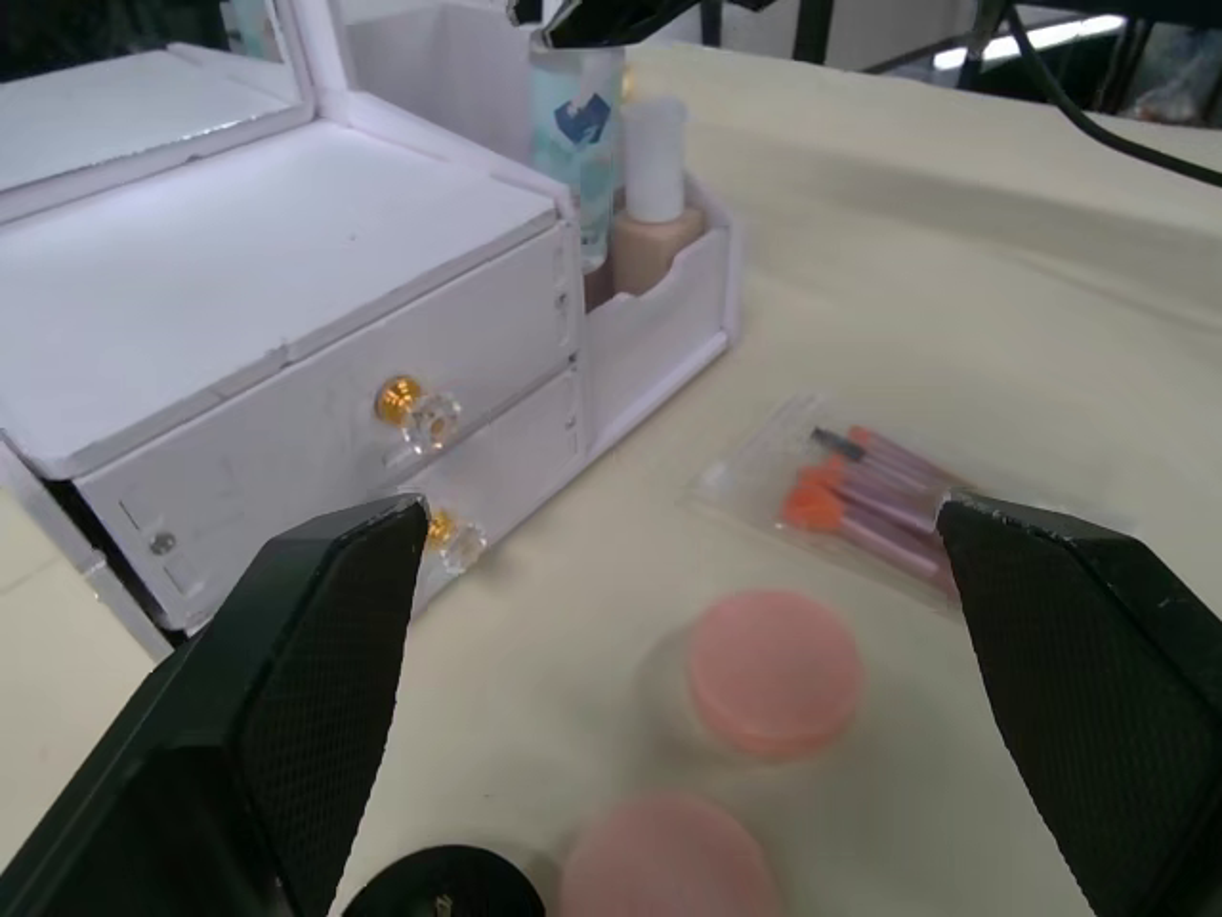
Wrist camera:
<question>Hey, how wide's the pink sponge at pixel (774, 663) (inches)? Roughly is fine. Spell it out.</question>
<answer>two inches</answer>
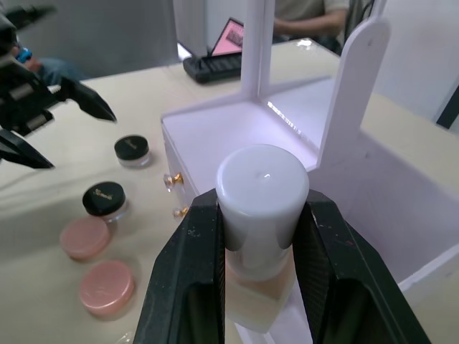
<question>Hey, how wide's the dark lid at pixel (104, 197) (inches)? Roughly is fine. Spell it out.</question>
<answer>two inches</answer>
